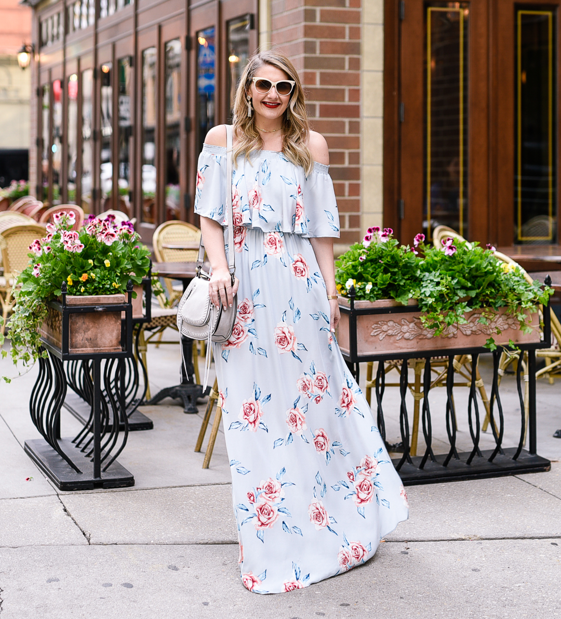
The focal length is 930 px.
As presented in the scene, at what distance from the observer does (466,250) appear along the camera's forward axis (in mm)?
4473

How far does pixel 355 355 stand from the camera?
4.28 meters

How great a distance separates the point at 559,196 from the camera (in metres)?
8.86

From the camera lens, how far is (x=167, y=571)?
135 inches

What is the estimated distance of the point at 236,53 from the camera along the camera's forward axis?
31.4 feet

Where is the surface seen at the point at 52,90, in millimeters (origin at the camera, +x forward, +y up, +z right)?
(17141, 4042, -4215)

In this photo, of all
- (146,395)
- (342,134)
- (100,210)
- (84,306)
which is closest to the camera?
(84,306)

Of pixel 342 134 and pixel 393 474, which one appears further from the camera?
pixel 342 134

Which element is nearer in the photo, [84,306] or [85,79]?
[84,306]

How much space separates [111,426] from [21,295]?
4.26 feet

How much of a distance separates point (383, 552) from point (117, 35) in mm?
11029

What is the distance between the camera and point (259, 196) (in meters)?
3.44

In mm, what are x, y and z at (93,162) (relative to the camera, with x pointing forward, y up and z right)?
(14453, 2284, -2907)

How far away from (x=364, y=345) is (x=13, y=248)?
507 centimetres

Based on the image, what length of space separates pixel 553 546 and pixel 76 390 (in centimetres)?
328

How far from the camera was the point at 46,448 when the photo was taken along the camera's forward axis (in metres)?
4.99

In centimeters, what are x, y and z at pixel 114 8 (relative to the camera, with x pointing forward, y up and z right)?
(1338, 434, -239)

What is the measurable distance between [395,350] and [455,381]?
120 inches

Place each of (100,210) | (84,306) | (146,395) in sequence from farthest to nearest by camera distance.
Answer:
1. (100,210)
2. (146,395)
3. (84,306)

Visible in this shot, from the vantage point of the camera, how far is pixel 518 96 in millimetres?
8578

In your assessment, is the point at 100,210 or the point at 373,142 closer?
the point at 373,142

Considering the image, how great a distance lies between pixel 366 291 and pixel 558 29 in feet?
17.9

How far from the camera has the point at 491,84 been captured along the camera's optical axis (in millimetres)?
8414
